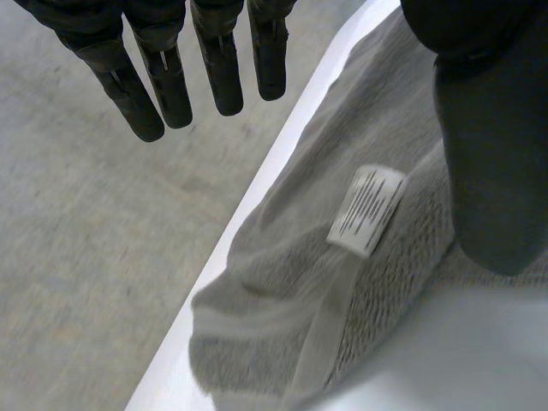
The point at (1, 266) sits 20.9 inches from the camera.
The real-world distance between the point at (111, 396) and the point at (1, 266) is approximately 11.0 inches.
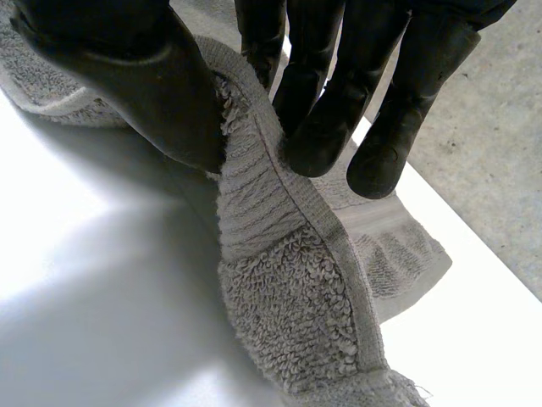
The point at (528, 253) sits 21.7 inches from the camera.
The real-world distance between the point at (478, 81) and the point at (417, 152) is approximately 5.8 inches.
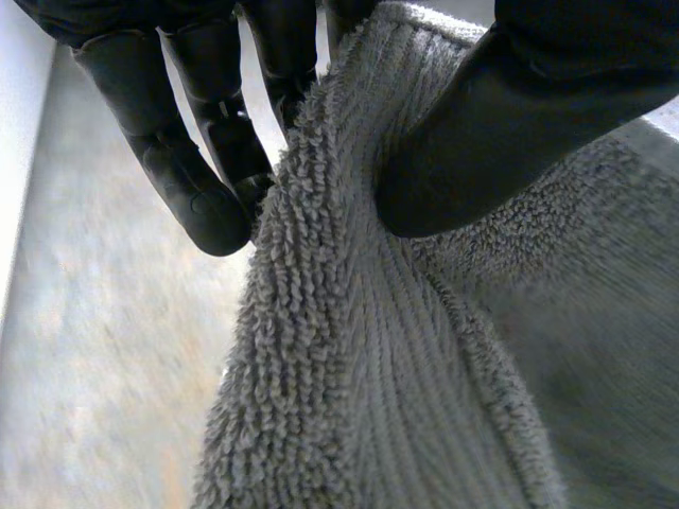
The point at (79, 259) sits 23.1 inches from the camera.
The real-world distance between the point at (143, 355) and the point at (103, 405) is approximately 2.9 inches.
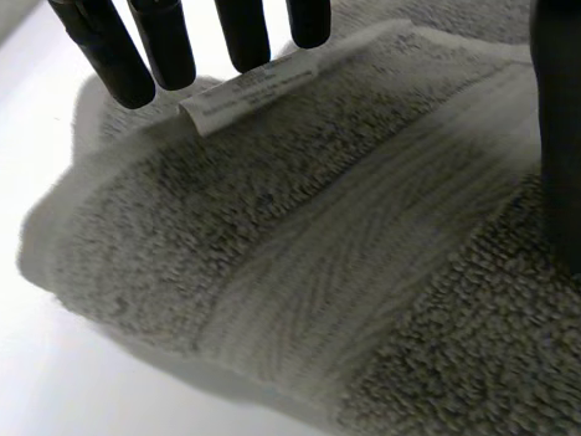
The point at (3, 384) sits 9.5 inches from the camera.
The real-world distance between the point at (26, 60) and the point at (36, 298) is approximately 13.7 inches.
